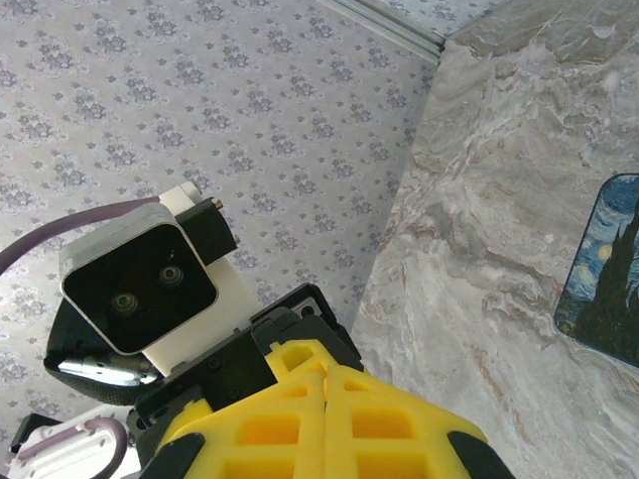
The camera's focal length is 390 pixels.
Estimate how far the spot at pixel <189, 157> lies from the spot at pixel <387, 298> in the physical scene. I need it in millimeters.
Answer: 429
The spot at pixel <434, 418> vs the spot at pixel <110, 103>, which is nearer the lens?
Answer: spot at pixel <434, 418>
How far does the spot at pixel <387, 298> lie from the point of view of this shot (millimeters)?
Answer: 676
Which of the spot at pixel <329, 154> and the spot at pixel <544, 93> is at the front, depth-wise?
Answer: spot at pixel <544, 93>
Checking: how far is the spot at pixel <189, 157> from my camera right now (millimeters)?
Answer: 705
